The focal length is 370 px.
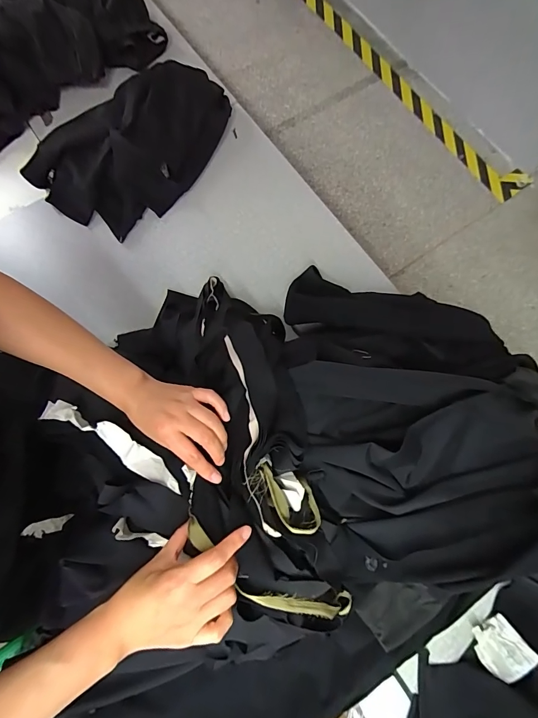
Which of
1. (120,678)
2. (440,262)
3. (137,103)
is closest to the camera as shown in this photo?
(120,678)

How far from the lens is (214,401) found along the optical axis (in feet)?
1.407

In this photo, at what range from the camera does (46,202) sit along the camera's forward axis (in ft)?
2.260

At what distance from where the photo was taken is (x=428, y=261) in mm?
1562

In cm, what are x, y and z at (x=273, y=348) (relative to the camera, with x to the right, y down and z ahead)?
(0.6, -1.5, 51.1)

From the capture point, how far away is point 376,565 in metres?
0.474

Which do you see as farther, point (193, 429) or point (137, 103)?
point (137, 103)

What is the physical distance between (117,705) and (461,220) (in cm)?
184.5

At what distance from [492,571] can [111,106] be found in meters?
0.952

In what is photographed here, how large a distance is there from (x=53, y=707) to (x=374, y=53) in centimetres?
243.6

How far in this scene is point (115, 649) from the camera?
0.353 m

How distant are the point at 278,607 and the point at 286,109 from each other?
190.1cm

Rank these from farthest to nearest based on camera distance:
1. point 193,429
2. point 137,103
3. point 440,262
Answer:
point 440,262, point 137,103, point 193,429

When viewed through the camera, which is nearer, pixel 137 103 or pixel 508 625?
pixel 508 625

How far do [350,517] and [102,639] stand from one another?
0.963 feet

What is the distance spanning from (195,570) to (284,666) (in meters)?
0.278

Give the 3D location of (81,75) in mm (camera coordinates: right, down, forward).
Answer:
(-365, -551, 722)

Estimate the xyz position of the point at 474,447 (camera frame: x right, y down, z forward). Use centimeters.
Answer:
(27.7, 11.9, 50.1)

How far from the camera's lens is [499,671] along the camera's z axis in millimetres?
511

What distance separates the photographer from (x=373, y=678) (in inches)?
20.26

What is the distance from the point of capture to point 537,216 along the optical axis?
64.30 inches

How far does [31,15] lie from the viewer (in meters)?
0.657
